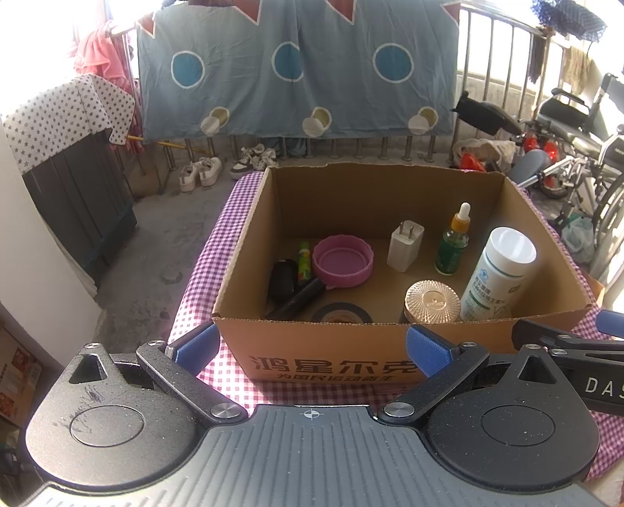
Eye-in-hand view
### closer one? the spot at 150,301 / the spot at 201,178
spot at 150,301

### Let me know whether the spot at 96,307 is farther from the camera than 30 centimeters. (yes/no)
Yes.

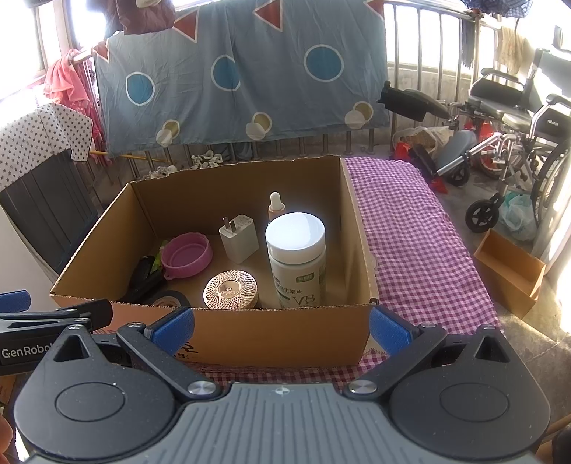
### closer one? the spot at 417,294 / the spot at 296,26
spot at 417,294

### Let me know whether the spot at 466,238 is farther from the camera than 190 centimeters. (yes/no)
No.

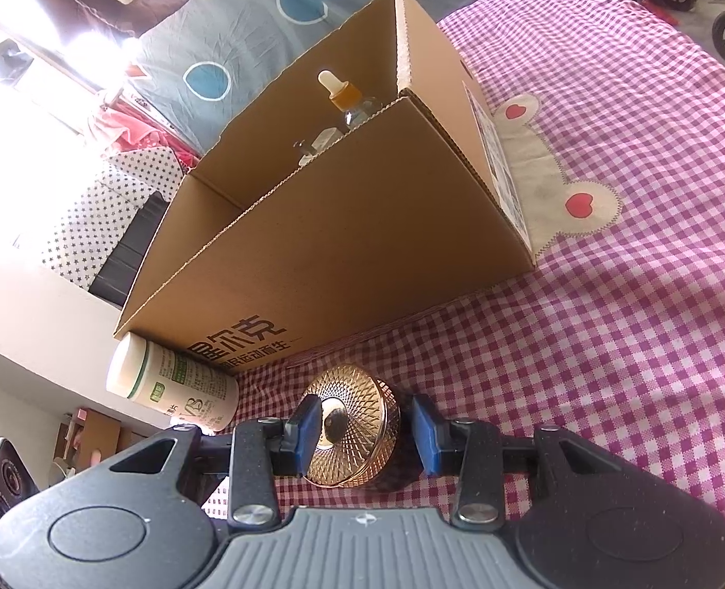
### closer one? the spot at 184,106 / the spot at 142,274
spot at 142,274

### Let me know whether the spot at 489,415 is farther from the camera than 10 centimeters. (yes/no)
Yes.

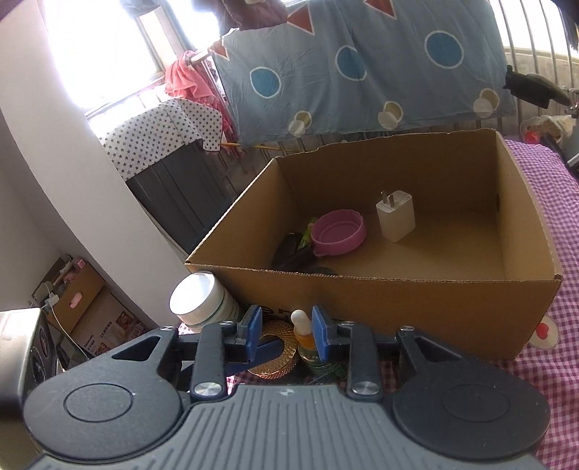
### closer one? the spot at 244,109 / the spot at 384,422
spot at 384,422

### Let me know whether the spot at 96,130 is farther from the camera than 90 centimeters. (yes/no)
Yes.

